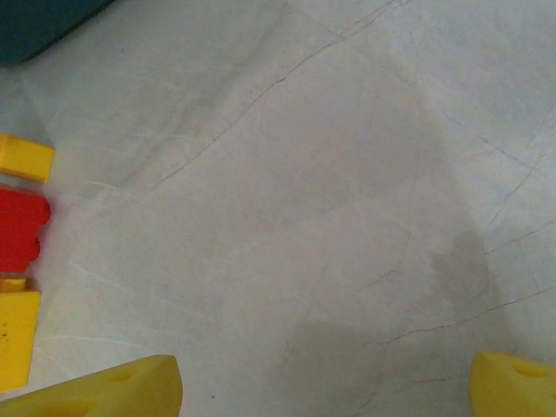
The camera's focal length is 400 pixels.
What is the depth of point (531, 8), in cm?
10.2
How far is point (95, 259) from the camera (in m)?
0.15
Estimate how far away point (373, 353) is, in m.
0.11
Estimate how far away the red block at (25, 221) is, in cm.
16.4
